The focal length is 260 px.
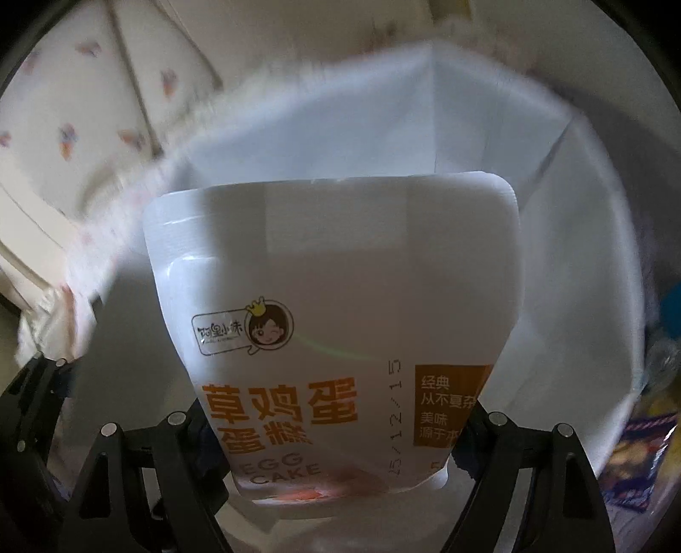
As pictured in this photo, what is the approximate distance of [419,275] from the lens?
69mm

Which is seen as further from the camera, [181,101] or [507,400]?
[181,101]

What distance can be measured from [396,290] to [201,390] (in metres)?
0.07

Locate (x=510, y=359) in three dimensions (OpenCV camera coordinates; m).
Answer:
(0.136, 0.050, 0.169)

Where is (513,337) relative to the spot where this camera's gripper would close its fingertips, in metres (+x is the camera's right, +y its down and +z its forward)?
(0.142, -0.002, 0.047)

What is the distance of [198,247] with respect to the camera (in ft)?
0.20

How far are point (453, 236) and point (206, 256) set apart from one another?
6.7cm

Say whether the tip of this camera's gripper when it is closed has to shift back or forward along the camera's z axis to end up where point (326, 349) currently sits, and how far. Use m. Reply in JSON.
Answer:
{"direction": "back", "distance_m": 0.055}

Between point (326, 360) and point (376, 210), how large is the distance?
44 mm

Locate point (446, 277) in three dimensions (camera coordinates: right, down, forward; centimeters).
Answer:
(3.0, -0.5, 6.8)

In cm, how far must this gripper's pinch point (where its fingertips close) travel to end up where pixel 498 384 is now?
13.0

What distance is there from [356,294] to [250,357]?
3.5 cm

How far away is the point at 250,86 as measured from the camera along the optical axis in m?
0.28

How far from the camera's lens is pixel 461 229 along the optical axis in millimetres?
64

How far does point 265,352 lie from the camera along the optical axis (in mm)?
72

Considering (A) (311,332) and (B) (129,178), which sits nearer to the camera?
(A) (311,332)

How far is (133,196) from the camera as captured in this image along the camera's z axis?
0.894ft

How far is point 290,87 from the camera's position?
277mm

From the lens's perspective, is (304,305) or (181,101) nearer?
(304,305)

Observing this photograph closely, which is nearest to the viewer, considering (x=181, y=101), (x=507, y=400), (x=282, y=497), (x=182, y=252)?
(x=182, y=252)

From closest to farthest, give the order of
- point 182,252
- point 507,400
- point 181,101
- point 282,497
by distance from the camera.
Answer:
point 182,252 → point 282,497 → point 507,400 → point 181,101

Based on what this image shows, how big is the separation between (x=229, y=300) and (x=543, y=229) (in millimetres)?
292

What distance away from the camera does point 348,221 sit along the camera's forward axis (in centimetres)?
6.7

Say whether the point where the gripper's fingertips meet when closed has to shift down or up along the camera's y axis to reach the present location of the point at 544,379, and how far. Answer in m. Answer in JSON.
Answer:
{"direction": "down", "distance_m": 0.029}

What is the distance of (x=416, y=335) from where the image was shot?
2.86 inches

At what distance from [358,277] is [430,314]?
23 mm

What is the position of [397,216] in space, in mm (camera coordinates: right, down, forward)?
(16, -21, 66)
